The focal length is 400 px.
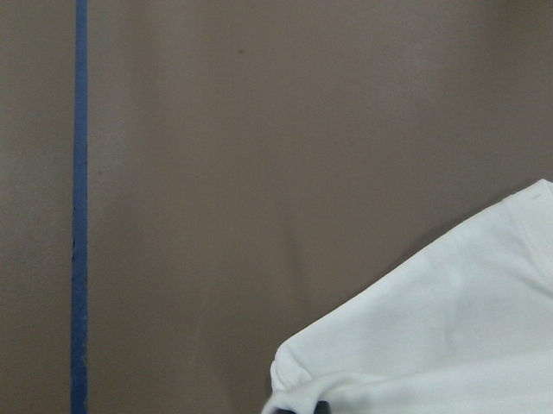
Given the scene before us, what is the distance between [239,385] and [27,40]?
0.305m

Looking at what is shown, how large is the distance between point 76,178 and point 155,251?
0.262 feet

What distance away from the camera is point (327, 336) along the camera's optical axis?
22.3cm

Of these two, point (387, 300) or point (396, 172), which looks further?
point (396, 172)

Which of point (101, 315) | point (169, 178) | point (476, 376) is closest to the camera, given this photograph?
point (476, 376)

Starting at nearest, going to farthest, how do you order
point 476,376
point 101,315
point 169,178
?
point 476,376
point 101,315
point 169,178

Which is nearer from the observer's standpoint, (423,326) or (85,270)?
(423,326)

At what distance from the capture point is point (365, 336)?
8.70 inches

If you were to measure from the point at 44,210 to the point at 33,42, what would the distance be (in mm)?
144

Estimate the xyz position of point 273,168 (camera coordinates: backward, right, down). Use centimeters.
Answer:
(-25.9, -0.2, -2.6)

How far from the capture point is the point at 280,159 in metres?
0.260

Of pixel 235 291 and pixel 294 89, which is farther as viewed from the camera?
pixel 294 89

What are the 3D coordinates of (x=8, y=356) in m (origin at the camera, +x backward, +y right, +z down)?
(-0.239, -0.161, 0.088)

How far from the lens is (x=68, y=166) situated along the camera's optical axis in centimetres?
27.6

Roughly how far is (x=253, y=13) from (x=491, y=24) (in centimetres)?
16.8

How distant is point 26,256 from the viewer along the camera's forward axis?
25.8 cm

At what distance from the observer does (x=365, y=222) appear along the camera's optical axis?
0.793 feet

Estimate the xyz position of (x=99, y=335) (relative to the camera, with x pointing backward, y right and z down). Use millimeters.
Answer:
(-237, -104, 75)

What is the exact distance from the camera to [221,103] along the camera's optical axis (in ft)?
0.914

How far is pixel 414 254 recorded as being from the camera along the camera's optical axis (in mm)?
233

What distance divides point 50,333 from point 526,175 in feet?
0.989

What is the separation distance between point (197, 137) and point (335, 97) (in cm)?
9.7

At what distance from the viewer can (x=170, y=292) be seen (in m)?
0.240
